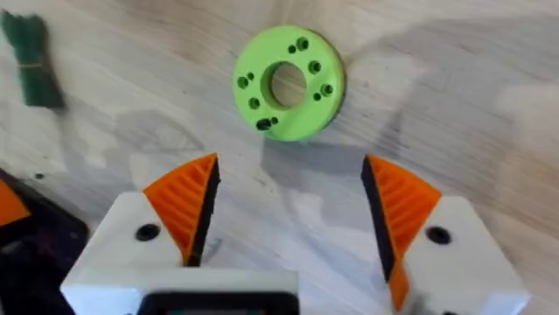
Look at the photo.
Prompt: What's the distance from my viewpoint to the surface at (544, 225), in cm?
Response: Around 23.4 centimeters.

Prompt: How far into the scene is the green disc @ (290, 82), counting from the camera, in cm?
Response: Around 26.6 centimeters.

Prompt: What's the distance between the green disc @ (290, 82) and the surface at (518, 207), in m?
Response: Around 0.197 meters.

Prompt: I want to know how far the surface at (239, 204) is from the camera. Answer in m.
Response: Around 0.313 meters.

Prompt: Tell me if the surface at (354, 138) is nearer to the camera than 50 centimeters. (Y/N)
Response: Y.

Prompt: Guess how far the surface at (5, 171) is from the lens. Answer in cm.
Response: Around 41.9 centimeters.

